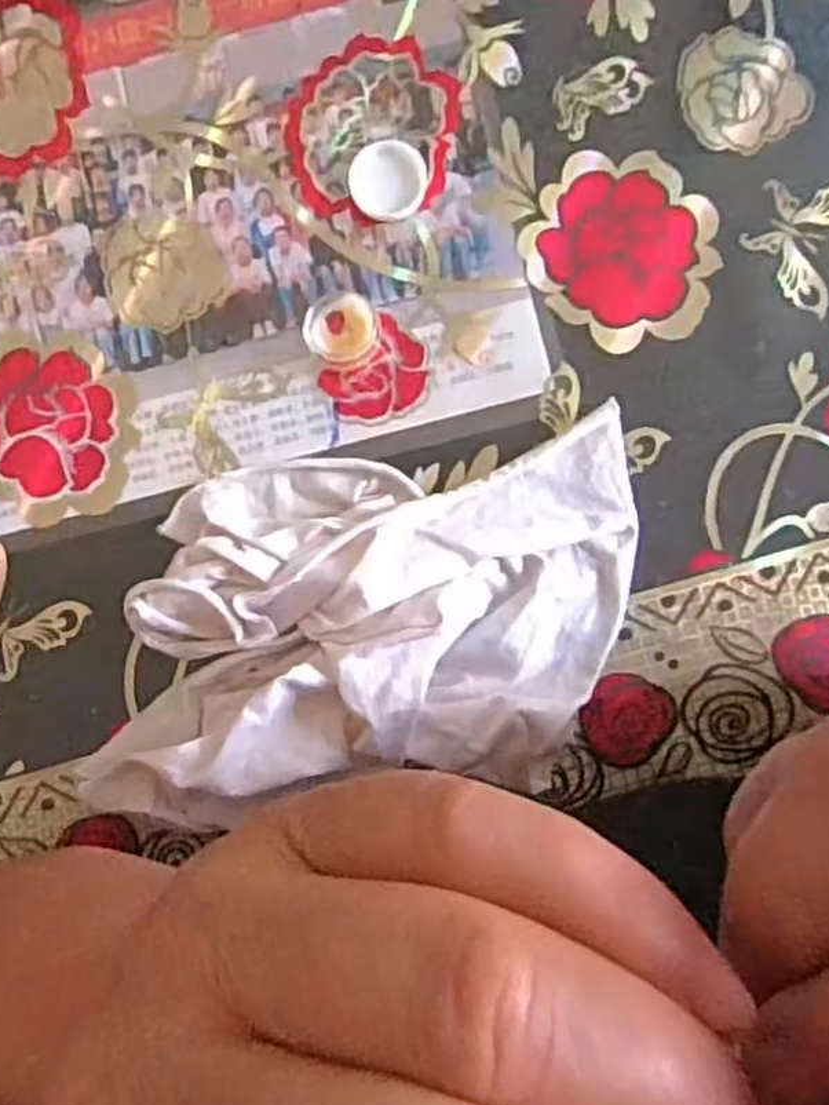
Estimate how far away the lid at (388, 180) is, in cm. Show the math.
Edge pixels: (388, 138), (388, 223)
Physical size ≈ 3.5 cm
Size in pixels = 223 - 138 = 85 px
Focal length ≈ 870 px
Depth = focal length · physical size / size in pixels = 870 · 3.5 / 85 = 35.8 cm
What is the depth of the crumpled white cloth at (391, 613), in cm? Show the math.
Edge pixels: (124, 617), (637, 528)
Physical size ≈ 19.9 cm
Size in pixels = √((637 - 124)² + (617 - 528)²) = 521 px
Depth = focal length · physical size / size in pixels = 870 · 19.9 / 521 = 33.2 cm
